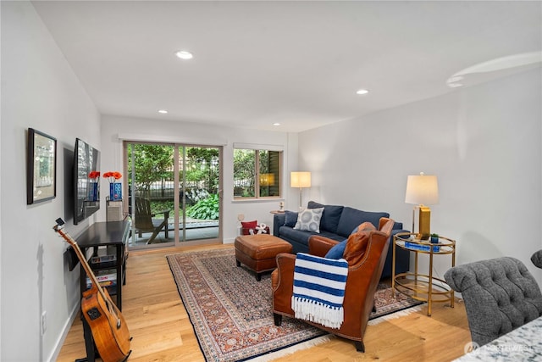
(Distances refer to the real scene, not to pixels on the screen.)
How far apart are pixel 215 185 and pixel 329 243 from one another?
311 cm

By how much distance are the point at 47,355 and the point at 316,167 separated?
4.70 m

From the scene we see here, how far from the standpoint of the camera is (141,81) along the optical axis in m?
2.94

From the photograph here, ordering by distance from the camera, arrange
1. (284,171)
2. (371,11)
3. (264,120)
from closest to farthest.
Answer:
(371,11) < (264,120) < (284,171)

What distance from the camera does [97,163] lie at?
3.61 meters

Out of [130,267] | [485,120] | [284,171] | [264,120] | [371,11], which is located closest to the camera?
[371,11]

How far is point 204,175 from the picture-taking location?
17.8 ft

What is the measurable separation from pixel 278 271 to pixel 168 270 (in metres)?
2.23

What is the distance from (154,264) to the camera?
13.9ft

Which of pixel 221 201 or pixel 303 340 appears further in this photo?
pixel 221 201

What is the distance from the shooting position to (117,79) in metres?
2.87

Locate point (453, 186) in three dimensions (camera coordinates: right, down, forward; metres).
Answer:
(2.12, 0.06, 3.19)

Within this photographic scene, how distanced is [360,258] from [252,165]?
4.05 meters

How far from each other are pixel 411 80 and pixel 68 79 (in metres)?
3.30

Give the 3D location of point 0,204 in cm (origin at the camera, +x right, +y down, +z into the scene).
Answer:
(-124, 11, 126)

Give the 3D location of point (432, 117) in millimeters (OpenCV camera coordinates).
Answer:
(2001, -788, 3408)

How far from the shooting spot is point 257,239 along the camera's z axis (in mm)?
3871

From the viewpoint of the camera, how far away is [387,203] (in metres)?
4.04

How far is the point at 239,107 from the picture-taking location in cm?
396

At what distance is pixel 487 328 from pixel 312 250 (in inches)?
87.4

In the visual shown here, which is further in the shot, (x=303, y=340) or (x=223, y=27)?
(x=303, y=340)

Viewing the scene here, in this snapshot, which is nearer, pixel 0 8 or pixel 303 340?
pixel 0 8

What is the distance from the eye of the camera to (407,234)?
3172mm
